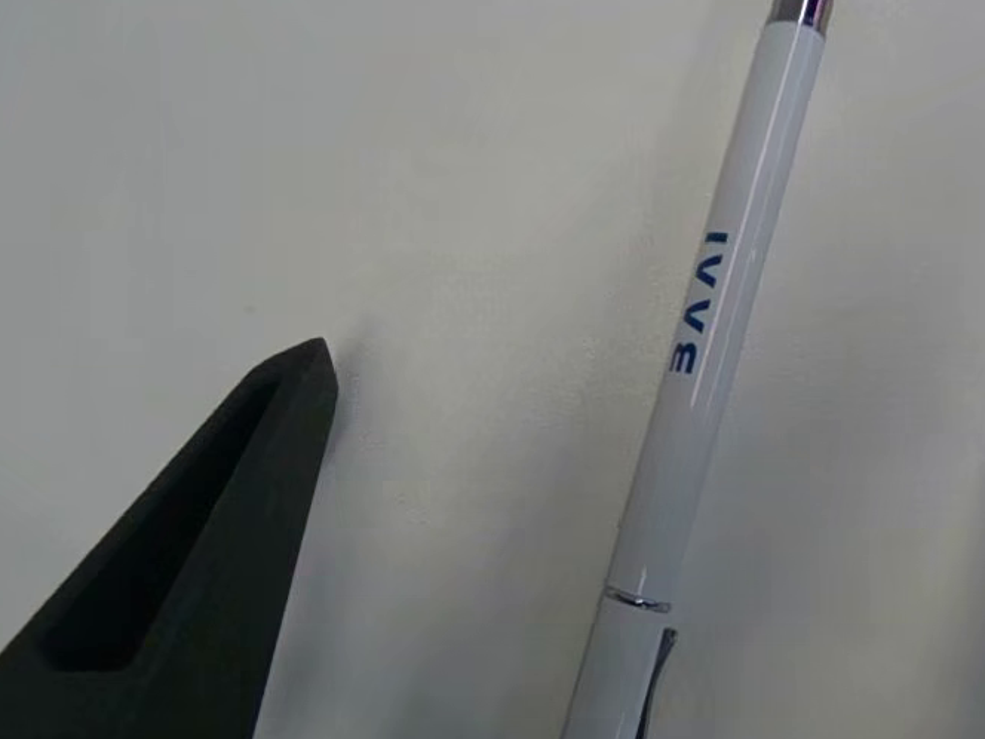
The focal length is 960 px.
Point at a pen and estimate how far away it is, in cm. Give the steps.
Pixel: (709, 353)
Opposite edges: (647, 430), (716, 449)
Size in the image = √((716 - 647)² + (449 - 430)²) = 72 px
Physical size ≈ 1.0 cm
Depth = focal length × physical size / size in the image = 960 × 1.0 / 72 = 13.3 cm
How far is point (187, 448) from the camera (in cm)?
9.5
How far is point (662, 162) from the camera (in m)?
0.14
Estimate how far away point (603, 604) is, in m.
0.13
